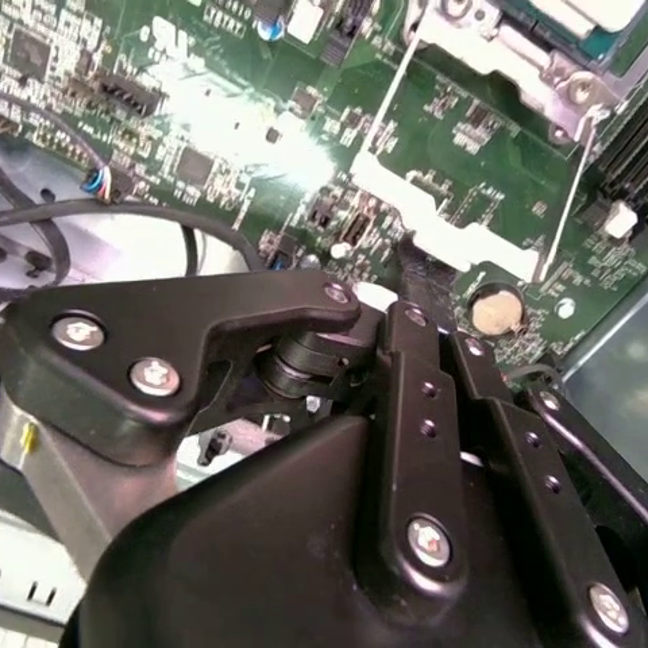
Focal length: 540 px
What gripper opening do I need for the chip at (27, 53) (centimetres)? 1.2 cm
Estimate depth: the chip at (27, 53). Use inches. 6.6 in
